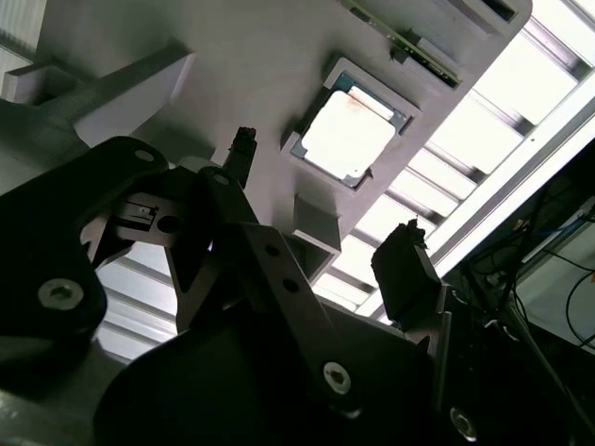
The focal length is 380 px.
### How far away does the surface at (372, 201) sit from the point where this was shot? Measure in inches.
10.0 in

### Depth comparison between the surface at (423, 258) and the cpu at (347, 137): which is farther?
the cpu at (347, 137)

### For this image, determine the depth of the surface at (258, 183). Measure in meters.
0.249 m

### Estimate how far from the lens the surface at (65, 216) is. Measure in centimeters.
7.3 cm

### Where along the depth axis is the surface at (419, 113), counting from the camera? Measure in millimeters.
210 mm

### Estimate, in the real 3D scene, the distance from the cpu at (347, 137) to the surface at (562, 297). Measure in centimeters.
138.1 cm

